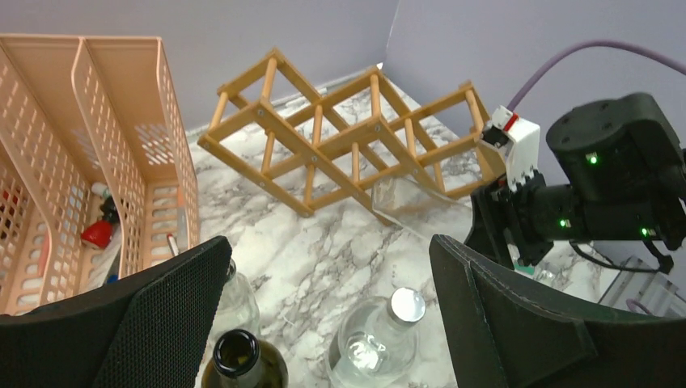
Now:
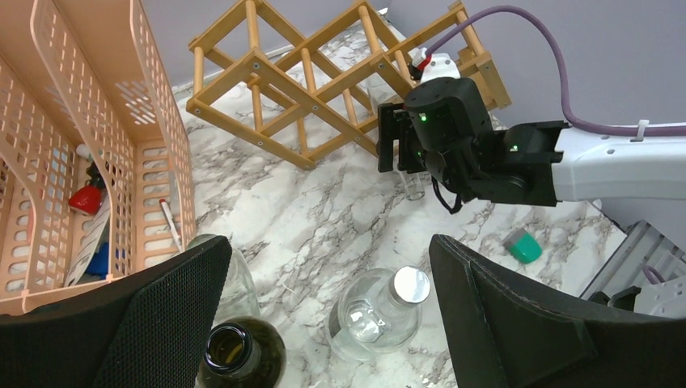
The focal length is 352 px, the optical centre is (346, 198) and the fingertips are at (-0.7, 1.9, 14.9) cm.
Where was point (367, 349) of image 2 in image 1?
[368, 377]
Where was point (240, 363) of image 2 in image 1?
[248, 366]
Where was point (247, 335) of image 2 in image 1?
[255, 341]
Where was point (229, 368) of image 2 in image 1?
[236, 370]
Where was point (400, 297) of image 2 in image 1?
[397, 317]
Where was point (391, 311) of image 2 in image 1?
[389, 337]
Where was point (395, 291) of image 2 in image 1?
[392, 311]
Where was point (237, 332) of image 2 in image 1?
[246, 337]
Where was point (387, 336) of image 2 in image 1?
[386, 364]
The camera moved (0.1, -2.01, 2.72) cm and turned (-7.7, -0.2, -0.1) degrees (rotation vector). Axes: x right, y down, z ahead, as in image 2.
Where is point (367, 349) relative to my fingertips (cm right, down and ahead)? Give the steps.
In image 1: (368, 377)
Lens distortion: small
Without the rotation = (368, 377) rotated by (7.7, 0.2, 0.1) degrees = (368, 321)
Disparity in y = 321 - 349 = -28 px
Pixels from centre = 321 - 198 = 123 px
Depth = (focal length · move down - pixels from centre · move ahead) / disparity = (352 · (-2.01) - 123 · 2.72) / (-28) = (-707.52 - 334.56) / (-28) = -1042.08 / (-28) = 37.2 cm
Right of the camera ≈ 2.3 cm
Down from the camera ≈ 16.1 cm
From the fingertips = (right, down, depth) - fingertips = (2.3, 16.1, 37.2) - (-0.7, 1.9, 14.9) = (3.0, 14.2, 22.3) cm
Is that point where the fingertips would close? no
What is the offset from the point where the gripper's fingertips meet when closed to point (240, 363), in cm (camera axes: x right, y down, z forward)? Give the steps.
In image 1: (248, 366)
Lens distortion: small
Without the rotation = (248, 366) rotated by (7.7, 0.2, 0.1) degrees = (254, 311)
Disparity in y = 311 - 363 = -52 px
Pixels from centre = 311 - 198 = 113 px
Depth = (focal length · move down - pixels from centre · move ahead) / disparity = (352 · (-2.01) - 113 · 2.72) / (-52) = (-707.52 - 307.36) / (-52) = -1014.88 / (-52) = 19.5 cm
Right of the camera = (x - centre x) · depth / focal length = (240 - 346) · 19.5 / 352 = -5.9 cm
Down from the camera = (y - centre y) · depth / focal length = (363 - 198) · 19.5 / 352 = 9.1 cm
From the fingertips = (right, down, depth) - fingertips = (-5.9, 9.1, 19.5) - (-0.7, 1.9, 14.9) = (-5.2, 7.2, 4.6) cm
Is that point where the fingertips would close? no
